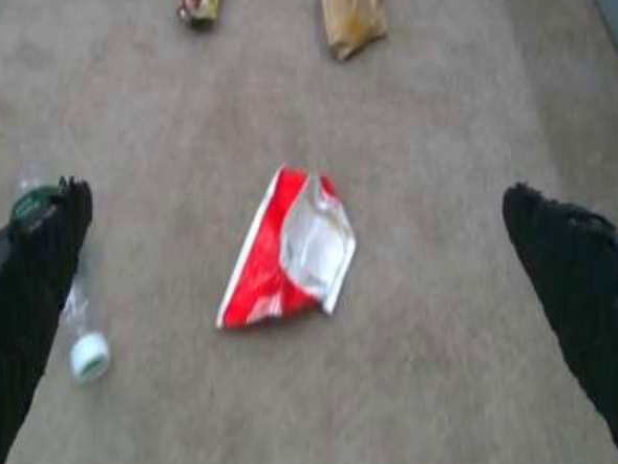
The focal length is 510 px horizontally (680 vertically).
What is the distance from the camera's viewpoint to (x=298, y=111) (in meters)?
0.62

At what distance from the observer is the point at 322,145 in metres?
0.59

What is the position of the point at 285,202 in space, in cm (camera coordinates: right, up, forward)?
(-2.4, 2.2, 50.5)

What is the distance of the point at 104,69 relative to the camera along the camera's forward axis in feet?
2.25

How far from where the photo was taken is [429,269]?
49.6 centimetres

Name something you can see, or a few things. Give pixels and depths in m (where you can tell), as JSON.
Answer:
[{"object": "bottle", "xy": [76, 317]}, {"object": "red-white wrapper", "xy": [291, 250], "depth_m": 0.452}]

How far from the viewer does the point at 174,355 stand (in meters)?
0.45

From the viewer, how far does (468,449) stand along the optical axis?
1.337 ft

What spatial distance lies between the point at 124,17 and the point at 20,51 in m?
0.16

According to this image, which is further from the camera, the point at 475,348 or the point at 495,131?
the point at 495,131

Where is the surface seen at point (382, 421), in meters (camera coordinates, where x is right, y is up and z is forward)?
(0.057, -0.113, 0.420)

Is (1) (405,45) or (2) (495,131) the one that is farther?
(1) (405,45)

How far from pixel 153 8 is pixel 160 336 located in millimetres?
464

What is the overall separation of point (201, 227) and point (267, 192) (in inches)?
2.93

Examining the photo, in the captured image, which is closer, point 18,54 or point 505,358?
point 505,358

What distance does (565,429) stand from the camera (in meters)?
0.41

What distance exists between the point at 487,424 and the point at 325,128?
302mm

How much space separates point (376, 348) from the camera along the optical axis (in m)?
0.45
